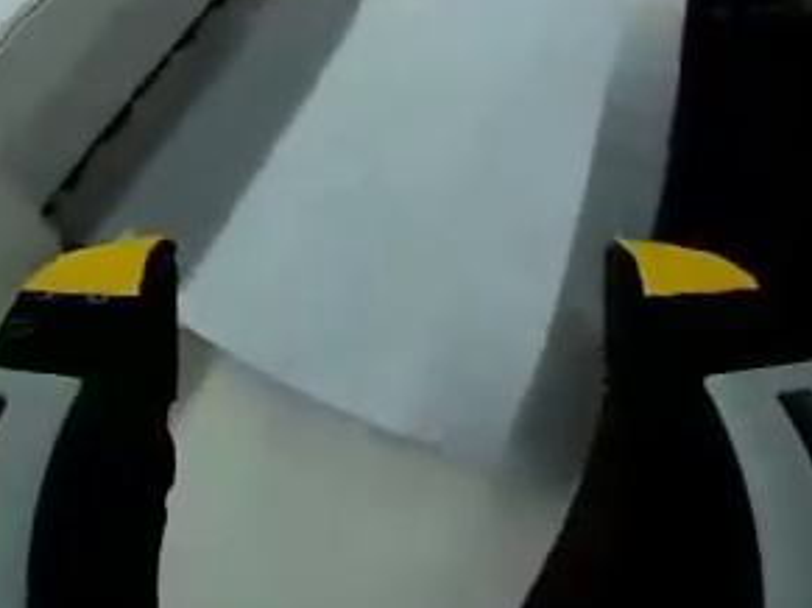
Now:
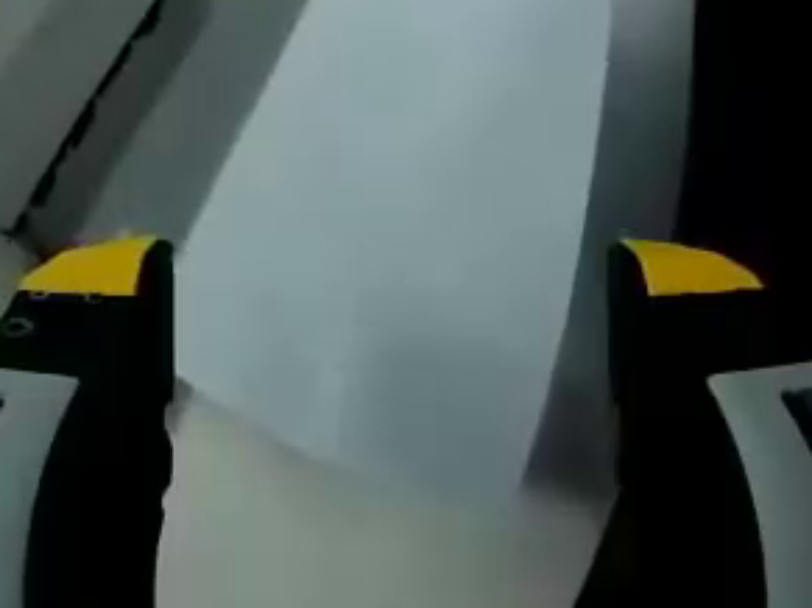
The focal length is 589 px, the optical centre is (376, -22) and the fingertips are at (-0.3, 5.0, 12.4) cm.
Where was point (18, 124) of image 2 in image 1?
[63, 115]
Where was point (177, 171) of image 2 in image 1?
[212, 172]
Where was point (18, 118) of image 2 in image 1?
[64, 110]
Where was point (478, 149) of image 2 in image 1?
[491, 168]
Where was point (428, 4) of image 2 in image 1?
[456, 46]
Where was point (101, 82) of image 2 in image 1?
[139, 87]
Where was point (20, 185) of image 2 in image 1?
[57, 171]
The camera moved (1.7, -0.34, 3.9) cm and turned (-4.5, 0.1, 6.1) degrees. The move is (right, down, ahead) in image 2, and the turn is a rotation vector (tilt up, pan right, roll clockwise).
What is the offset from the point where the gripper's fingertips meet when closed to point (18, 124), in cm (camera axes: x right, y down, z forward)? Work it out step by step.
Same point in image 1: (63, 115)
Lens distortion: too large to triangulate
Estimated depth ≈ 26.0 cm
Right of the camera ≈ -18.8 cm
Down from the camera ≈ 7.6 cm
From the fingertips = (right, down, depth) − fingertips = (-18.8, 7.6, 26.0) − (-0.3, 5.0, 12.4) = (-18.5, 2.6, 13.6) cm
Is that point where the fingertips would close? no
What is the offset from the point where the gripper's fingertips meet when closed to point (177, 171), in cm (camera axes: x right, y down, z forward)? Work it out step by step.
Same point in image 1: (212, 172)
Lens distortion: too large to triangulate
Estimated depth ≈ 24.3 cm
Right of the camera ≈ -8.9 cm
Down from the camera ≈ 8.6 cm
From the fingertips = (right, down, depth) − fingertips = (-8.9, 8.6, 24.3) − (-0.3, 5.0, 12.4) = (-8.6, 3.6, 11.9) cm
Is that point where the fingertips would close? no
